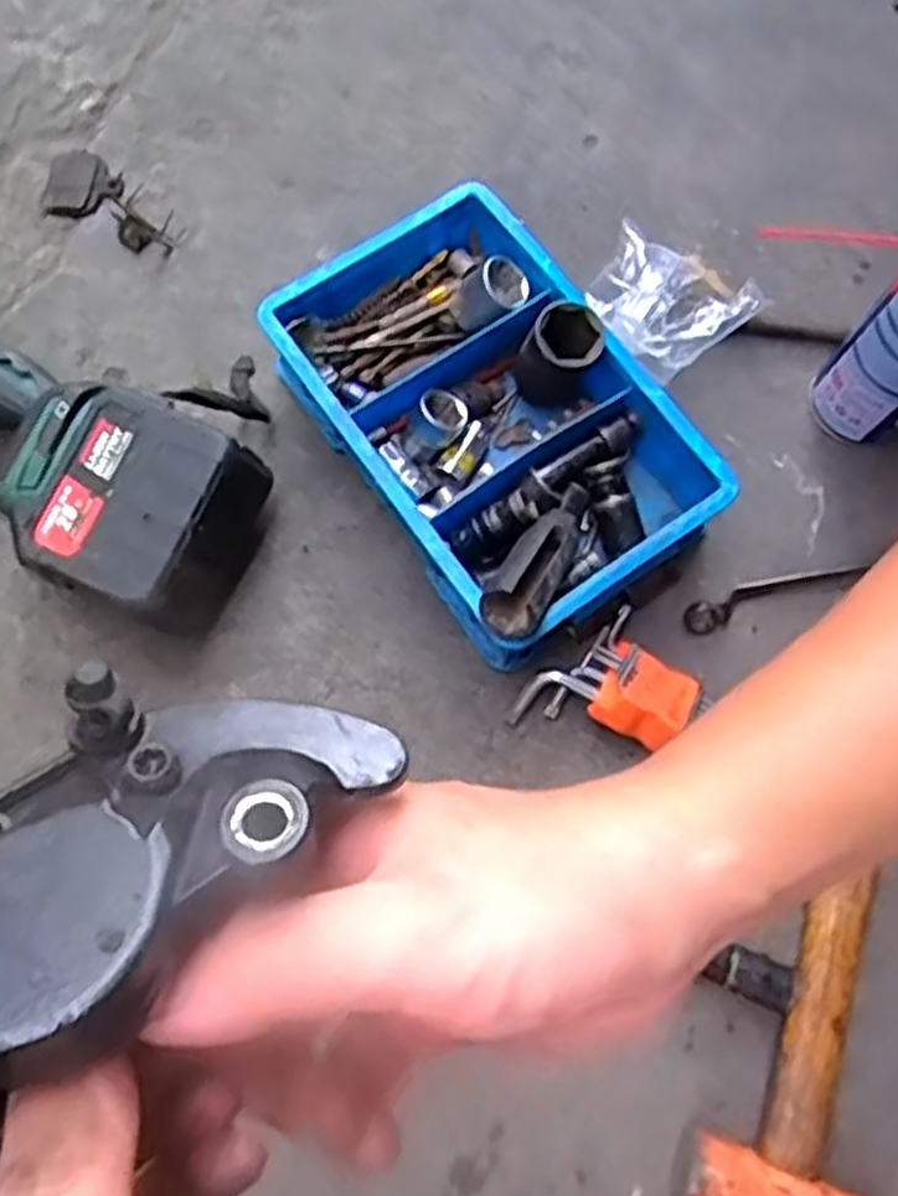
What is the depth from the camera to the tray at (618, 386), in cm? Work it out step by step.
Edge pixels: (367, 239), (625, 594)
Real span across the line of sight ≈ 27.0 cm
Span in pixels = √((625 - 367)² + (594 - 239)²) = 439 px
Focal length ≈ 950 px
Distance from the camera = focal length × real span / span in pixels = 950 × 27.0 / 439 = 58.4 cm
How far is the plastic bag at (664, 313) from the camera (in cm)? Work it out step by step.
Edge pixels: (619, 236), (760, 308)
Real span across the line of sight ≈ 10.7 cm
Span in pixels = √((760 - 619)² + (308 - 236)²) = 158 px
Distance from the camera = focal length × real span / span in pixels = 950 × 10.7 / 158 = 64.3 cm
